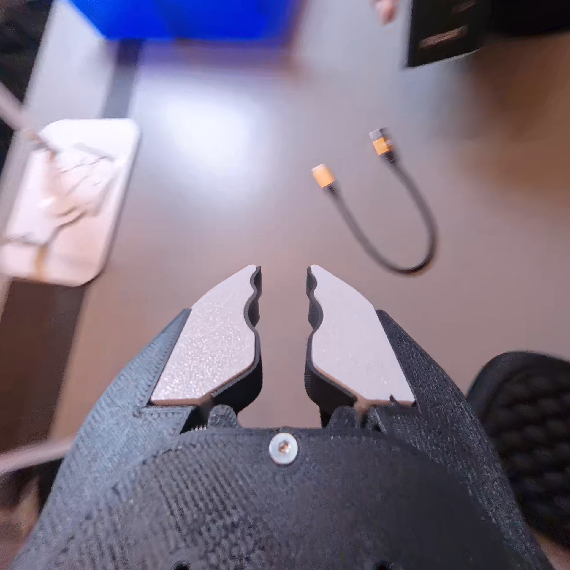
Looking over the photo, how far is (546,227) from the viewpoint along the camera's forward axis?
21.7 centimetres

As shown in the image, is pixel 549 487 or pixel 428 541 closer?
pixel 428 541

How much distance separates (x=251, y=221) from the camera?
27.4 cm

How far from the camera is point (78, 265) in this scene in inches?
11.99

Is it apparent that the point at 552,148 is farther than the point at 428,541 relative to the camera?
Yes

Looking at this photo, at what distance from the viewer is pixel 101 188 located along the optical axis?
0.309 metres

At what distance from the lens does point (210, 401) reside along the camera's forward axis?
2.48 inches

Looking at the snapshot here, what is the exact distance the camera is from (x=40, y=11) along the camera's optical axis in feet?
5.205

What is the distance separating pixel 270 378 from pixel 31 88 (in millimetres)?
576

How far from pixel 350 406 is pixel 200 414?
40mm

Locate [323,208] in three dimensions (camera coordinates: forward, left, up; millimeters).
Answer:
(260, -42, 83)

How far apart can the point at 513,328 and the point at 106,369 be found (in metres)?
0.420

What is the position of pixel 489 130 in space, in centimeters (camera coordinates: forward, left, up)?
(23.8, -20.4, 15.4)

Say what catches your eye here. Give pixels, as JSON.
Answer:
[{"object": "short black usb cable", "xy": [430, 221]}]

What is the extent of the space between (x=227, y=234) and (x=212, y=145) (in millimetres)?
121

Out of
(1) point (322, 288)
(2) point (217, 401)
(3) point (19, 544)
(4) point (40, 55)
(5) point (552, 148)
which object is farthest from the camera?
(4) point (40, 55)

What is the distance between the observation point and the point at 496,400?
0.625ft

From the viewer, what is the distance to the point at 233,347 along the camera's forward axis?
7.8 cm
